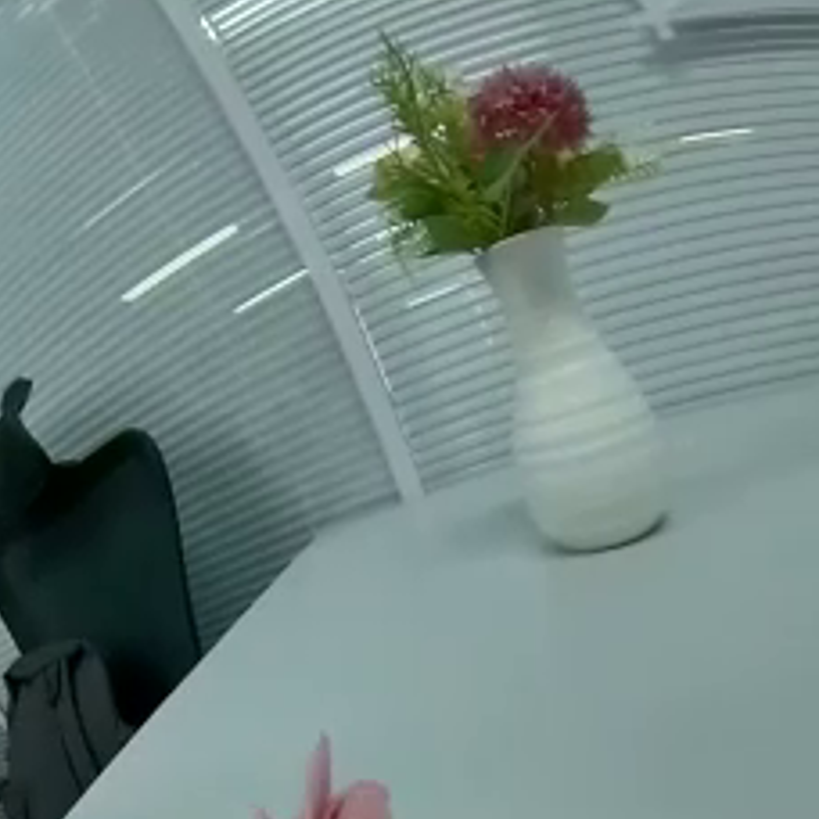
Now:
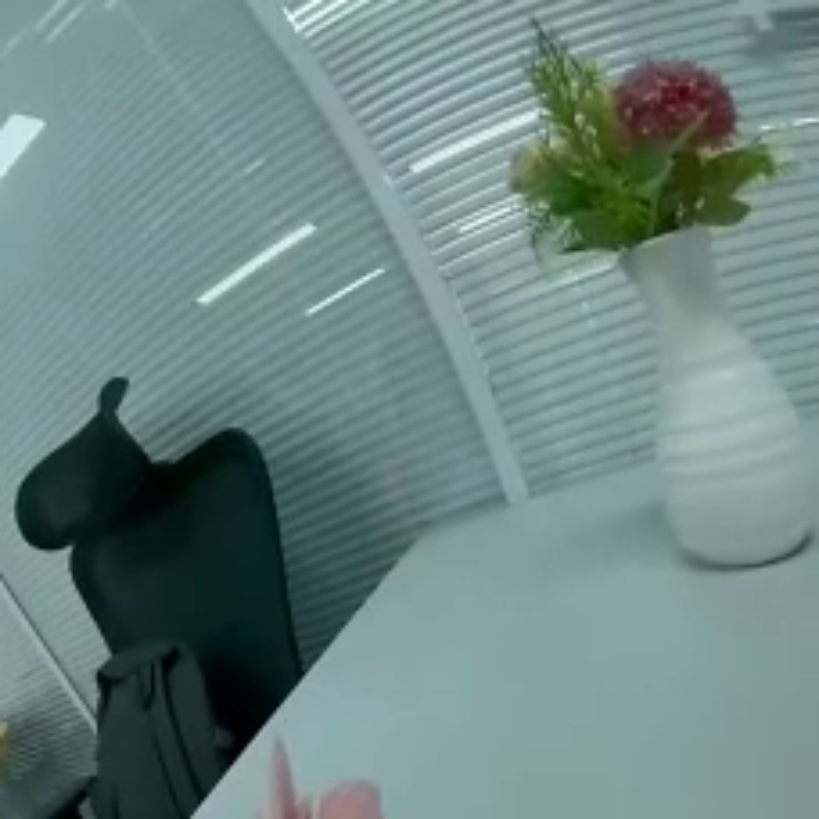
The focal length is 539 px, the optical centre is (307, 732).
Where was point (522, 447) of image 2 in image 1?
[418, 445]
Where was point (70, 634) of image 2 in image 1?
out of view
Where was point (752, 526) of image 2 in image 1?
[600, 510]
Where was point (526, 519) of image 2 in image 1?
[416, 513]
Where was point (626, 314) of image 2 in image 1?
[518, 317]
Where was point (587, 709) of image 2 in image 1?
[432, 683]
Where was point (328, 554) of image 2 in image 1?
[228, 553]
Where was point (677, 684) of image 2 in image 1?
[515, 657]
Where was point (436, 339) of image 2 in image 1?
[335, 341]
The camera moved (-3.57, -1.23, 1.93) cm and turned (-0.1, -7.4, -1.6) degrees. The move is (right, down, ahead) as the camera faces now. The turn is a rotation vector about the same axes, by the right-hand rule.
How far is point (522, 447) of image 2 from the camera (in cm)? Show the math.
Match in image 1: (418, 445)
Lens distortion: too large to triangulate
Estimated depth: about 66.2 cm
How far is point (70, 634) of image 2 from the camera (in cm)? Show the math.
Match in image 1: out of view, so can't triangulate
Estimated depth: about 121.8 cm
